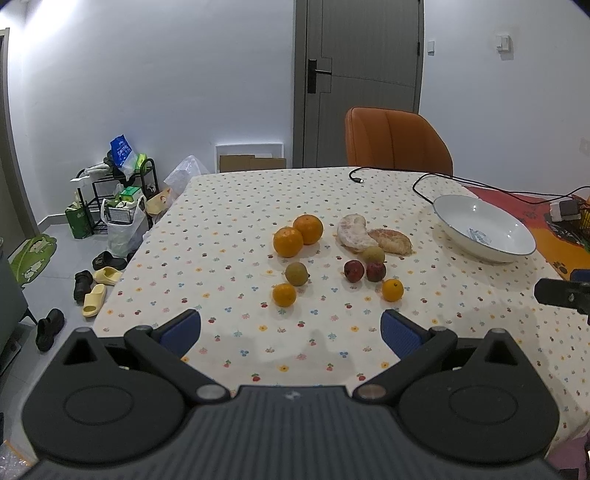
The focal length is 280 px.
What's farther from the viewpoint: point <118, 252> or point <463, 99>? Point <118, 252> is the more distant one.
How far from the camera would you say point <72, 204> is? Estimated at 165cm.
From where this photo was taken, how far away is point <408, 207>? About 49cm from the camera.
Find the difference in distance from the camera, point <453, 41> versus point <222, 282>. 73cm farther.
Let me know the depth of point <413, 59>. Somewhere near 143cm.
